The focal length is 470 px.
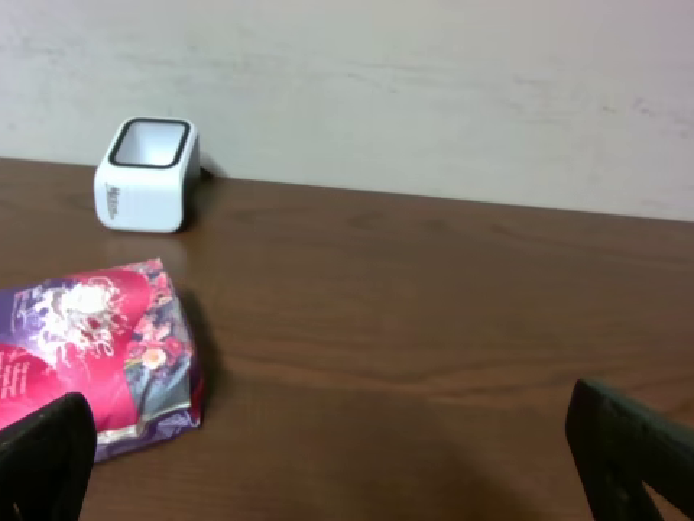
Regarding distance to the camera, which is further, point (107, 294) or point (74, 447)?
point (107, 294)

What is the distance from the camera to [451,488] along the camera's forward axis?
0.880 ft

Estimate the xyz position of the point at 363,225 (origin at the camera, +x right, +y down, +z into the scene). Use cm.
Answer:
(1.8, -4.0, 53.4)

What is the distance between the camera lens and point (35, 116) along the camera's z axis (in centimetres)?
58.1

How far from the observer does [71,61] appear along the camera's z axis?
54.5 cm

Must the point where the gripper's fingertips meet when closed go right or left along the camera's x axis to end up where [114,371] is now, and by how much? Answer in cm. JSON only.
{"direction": "left", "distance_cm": 11.7}

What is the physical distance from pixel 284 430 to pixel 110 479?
3.93 inches

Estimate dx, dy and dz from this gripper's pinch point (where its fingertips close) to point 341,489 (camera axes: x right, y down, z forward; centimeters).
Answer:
(0.2, 9.3, 16.5)

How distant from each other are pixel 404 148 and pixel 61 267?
15.88 inches

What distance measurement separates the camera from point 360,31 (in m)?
0.523

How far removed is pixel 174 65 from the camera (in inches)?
21.49

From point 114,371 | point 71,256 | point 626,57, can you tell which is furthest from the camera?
point 626,57

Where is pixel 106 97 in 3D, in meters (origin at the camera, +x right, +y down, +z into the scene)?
(-0.301, -0.203, 0.567)

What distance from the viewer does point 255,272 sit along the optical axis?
433mm

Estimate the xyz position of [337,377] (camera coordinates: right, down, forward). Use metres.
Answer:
(-0.007, 0.082, 0.332)

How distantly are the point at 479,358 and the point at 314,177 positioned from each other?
342 mm

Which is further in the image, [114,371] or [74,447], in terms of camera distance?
[114,371]

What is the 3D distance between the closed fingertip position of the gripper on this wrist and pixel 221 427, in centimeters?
21.5

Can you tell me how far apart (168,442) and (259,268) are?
0.197m

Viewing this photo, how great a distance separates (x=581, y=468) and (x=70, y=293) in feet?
0.948

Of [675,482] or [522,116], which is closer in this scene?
[675,482]

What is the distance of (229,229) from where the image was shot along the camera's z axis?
0.499 m

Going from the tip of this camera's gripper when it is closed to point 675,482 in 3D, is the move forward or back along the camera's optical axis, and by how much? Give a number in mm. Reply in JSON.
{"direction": "back", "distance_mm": 24}

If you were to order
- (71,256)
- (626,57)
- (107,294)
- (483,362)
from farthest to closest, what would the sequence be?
(626,57) > (71,256) > (483,362) > (107,294)

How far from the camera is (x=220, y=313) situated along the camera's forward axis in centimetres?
37.8

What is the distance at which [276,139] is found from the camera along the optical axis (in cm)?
59.0

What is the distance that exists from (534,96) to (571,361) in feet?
1.074
